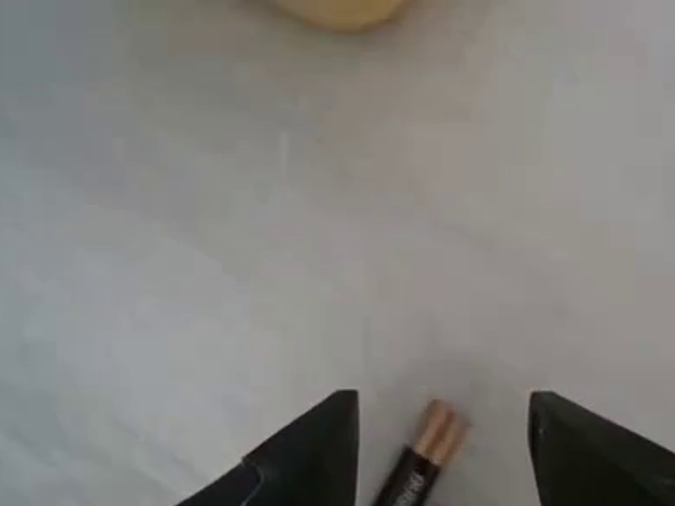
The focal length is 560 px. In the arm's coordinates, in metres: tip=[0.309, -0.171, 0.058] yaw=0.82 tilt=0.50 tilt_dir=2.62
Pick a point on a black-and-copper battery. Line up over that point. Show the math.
Black-and-copper battery: at (408, 479)
Where the gripper would land: (453, 400)
Offset right in the picture ≈ -0.014 m
Offset up in the picture ≈ -0.022 m
Picture right, in the arm's axes = (cos(yaw), sin(yaw)) = (cos(0.82), sin(0.82)) = (0.682, 0.731)
Picture up, in the arm's axes = (-sin(yaw), cos(yaw)) = (-0.731, 0.682)
Move = offset right × picture right + offset up × picture up = -0.014 × (0.682, 0.731) + (-0.022) × (-0.731, 0.682) = (0.007, -0.025) m
Target = tip + move = (0.309, -0.171) + (0.007, -0.025) = (0.316, -0.196) m
Distance to move = √(0.007² + (-0.025)²) = 0.026 m
Lined up to begin with (within 0.02 m)? 0.026 ≥ 0.02, so no
